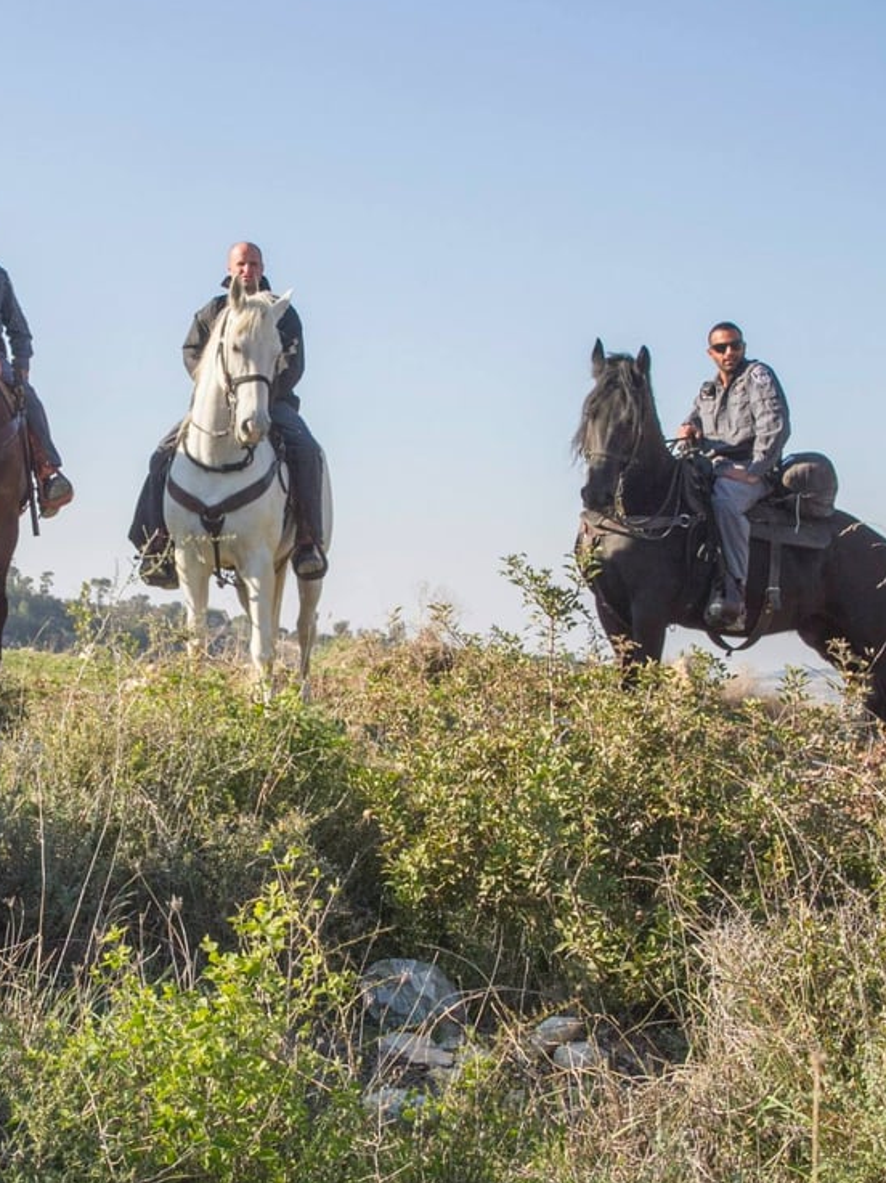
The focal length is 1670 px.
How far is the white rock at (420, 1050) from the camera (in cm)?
499.0
